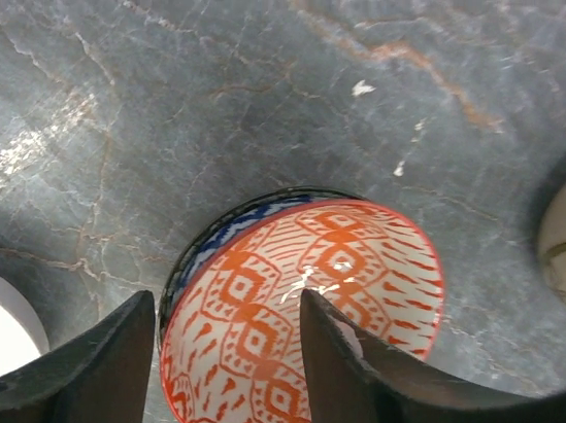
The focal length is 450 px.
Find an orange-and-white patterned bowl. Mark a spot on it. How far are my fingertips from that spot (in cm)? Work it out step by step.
Where the fingertips would meet: pixel (225, 301), depth ≈ 14.9 cm
Orange-and-white patterned bowl: pixel (341, 247), depth ≈ 20.3 cm
Forward = object depth − fingertip depth = 20.3 − 14.9 = 5.4 cm
Right of the fingertips ≈ 5.2 cm
Down from the fingertips ≈ -1.8 cm
Straight-line distance = √(forward² + right² + down²) = √(5.4² + 5.2² + (-1.8)²) = 7.7 cm
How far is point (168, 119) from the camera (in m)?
0.206
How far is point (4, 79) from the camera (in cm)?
18.9
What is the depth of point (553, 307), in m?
0.283
